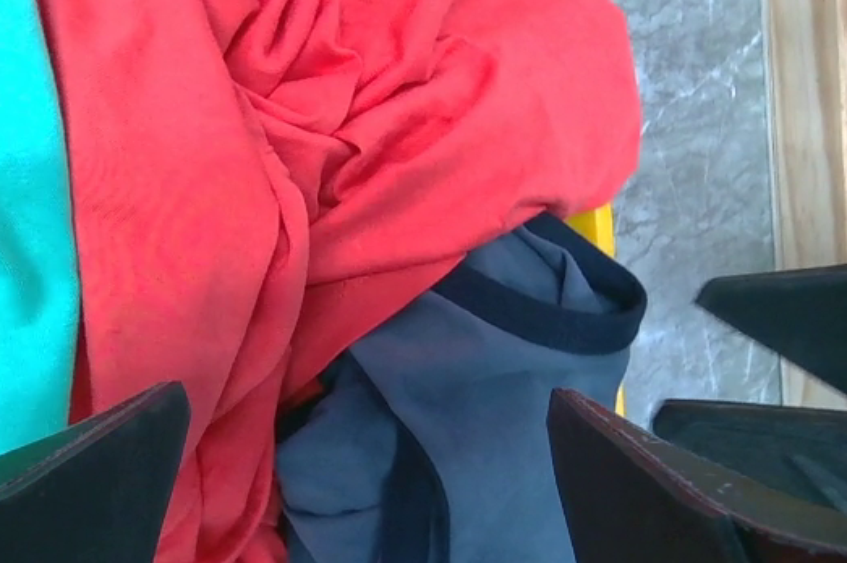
How far is the navy cloth at column 431, row 555 laterally from where the fingertips are?
-> right: 2.0 cm
sideways move needed to align with the red garment at column 313, row 114?
-> left: 1.9 cm
How far ahead of your fingertips is the red garment at column 313, row 114, counting only the way the gripper faces?
A. 15.3 cm
B. 9.1 cm
-> B
